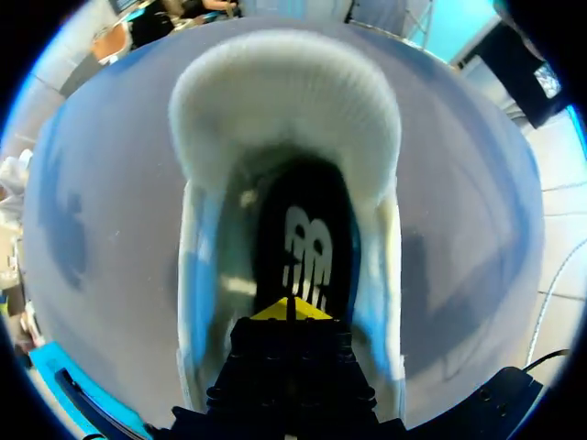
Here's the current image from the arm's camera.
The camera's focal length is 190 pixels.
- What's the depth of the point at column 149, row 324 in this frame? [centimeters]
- 13 centimeters.
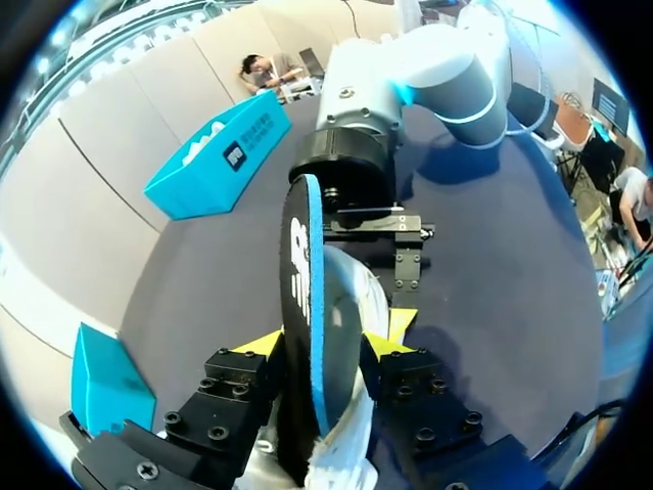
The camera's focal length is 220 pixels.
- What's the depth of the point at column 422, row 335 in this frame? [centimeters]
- 18 centimeters.
